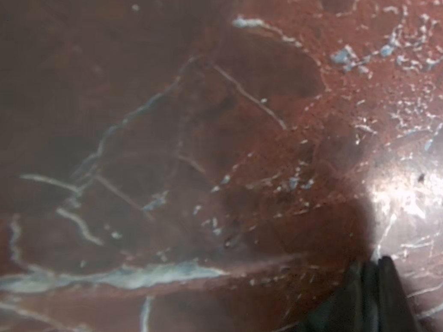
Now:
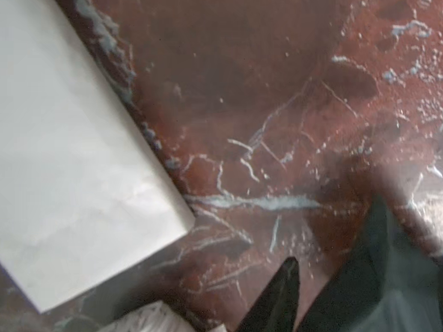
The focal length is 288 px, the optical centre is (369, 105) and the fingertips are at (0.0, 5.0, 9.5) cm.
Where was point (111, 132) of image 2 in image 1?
out of view
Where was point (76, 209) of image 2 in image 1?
out of view
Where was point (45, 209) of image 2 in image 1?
out of view
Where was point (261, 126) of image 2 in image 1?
[95, 148]
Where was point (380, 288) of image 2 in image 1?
out of view
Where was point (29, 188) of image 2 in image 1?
out of view
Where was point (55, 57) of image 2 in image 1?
out of view
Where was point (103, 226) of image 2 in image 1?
out of view
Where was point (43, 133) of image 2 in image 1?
out of view
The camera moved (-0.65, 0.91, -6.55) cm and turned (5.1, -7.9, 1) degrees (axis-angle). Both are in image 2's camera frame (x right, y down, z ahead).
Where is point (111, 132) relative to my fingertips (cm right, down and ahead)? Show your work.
Match in image 1: out of view, so can't triangulate
Estimated depth ≈ 13.1 cm
Right of the camera = (x - centre x) × depth / focal length = (111 - 369) × 13.1 / 288 = -11.7 cm
Down from the camera = (y - centre y) × depth / focal length = (132 - 105) × 13.1 / 288 = 1.2 cm
From the fingertips = (right, down, depth) - fingertips = (-11.7, 1.2, 13.1) - (0.0, 5.0, 9.5) = (-11.7, -3.8, 3.6) cm
Between the fingers? no
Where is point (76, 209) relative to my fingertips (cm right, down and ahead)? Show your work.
Match in image 1: out of view, so can't triangulate
Estimated depth ≈ 13.3 cm
Right of the camera ≈ -13.6 cm
Down from the camera ≈ 4.5 cm
From the fingertips = (right, down, depth) - fingertips = (-13.6, 4.5, 13.3) - (0.0, 5.0, 9.5) = (-13.6, -0.5, 3.8) cm
Between the fingers? no
